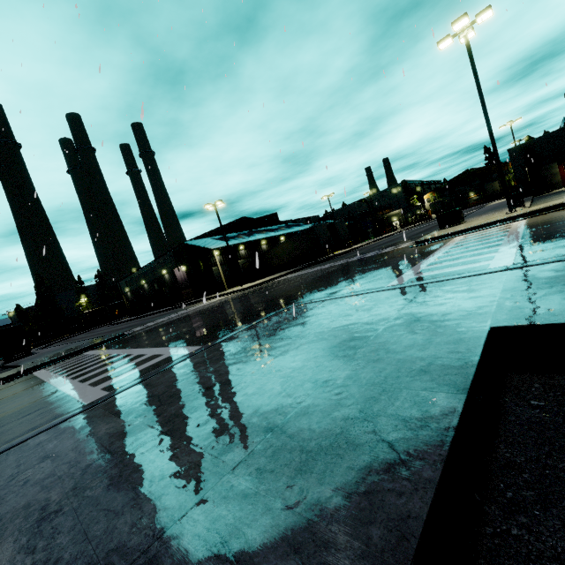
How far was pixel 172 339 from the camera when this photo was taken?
11.0 m

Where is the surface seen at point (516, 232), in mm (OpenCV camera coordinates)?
(8279, -1768, 10016)

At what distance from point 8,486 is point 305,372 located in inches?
124

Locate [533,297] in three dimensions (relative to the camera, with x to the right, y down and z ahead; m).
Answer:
(2.91, 0.17, 3.27)

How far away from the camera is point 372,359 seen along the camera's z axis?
3.00 metres

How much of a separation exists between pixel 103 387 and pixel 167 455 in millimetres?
5509

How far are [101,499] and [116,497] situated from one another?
0.48 ft

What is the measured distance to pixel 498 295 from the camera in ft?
12.1

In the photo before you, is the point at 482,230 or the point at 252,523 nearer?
the point at 252,523

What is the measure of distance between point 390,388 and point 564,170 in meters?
35.1

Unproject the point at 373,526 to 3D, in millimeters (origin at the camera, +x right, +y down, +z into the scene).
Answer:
(418, 1116, 1291)

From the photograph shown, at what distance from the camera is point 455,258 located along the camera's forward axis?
887cm

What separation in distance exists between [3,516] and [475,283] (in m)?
6.11

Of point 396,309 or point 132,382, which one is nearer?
point 396,309

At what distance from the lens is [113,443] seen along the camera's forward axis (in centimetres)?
299

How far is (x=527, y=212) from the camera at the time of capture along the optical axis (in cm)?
1305

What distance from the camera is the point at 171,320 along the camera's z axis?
2000 cm

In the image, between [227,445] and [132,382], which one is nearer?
[227,445]

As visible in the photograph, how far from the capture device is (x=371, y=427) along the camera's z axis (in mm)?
1954

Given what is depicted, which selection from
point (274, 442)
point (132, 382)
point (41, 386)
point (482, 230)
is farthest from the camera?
point (482, 230)

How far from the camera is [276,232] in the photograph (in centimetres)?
4478

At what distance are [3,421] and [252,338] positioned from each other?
633 centimetres

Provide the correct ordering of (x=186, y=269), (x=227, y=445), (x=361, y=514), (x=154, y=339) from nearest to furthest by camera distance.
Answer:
(x=361, y=514) → (x=227, y=445) → (x=154, y=339) → (x=186, y=269)
